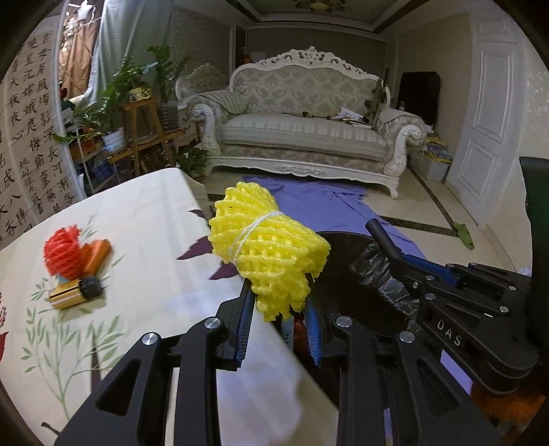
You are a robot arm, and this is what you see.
Query: Tell me the distance between the camera and point [425, 185]. Answer in feet. A rough figure will do.
Result: 6ft.
Query: In terms of distance to the camera, which is greater: point [167, 296] or point [336, 187]?
Result: I think point [336, 187].
Query: Give me the range from the camera to point [167, 72]. Answer in feet. A rough figure will do.
Result: 3ft, roughly.
Query: How far apart, point to point, are point [236, 66] and point [167, 296]? Answer in feet. A rough figure will do.
Result: Around 17ft.
Query: How much further away from here is point [382, 135] than point [327, 328]? Answer in feet. A rough figure will do.
Result: By about 4ft.
Query: If I drew a straight line from point [167, 72] to point [336, 187], how long would it be? Answer in feet. A rough figure will do.
Result: Roughly 5ft.
Query: depth from camera for point [236, 66]
Answer in feet. A rough figure will do.
Result: It's about 12ft away.
